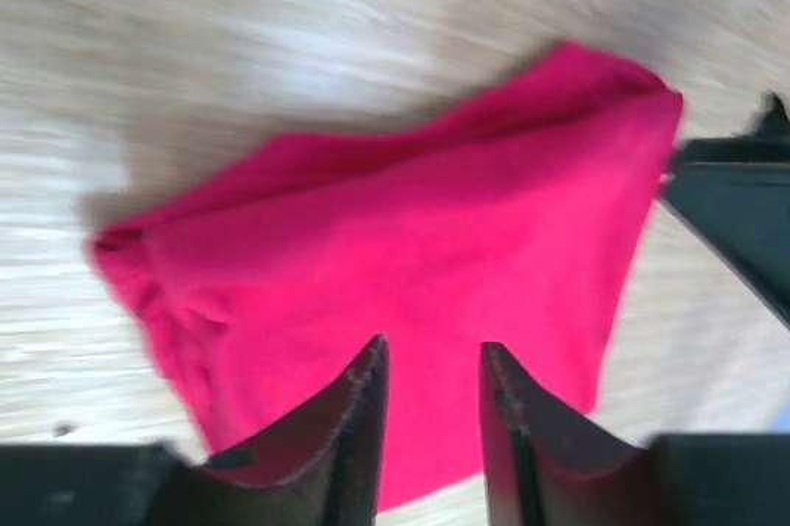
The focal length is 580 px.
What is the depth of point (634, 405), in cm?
46.4
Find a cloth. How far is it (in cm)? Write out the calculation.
Pixel: (456, 233)
Edge pixels: (187, 405), (671, 148)
Span in the image = √((671 - 187)² + (405 - 148)²) = 548 px
Actual span ≈ 22.7 cm
Distance from the camera = focal length · actual span / span in the image = 580 · 22.7 / 548 = 24.0 cm
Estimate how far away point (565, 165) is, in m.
0.23
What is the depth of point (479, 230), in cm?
22.9
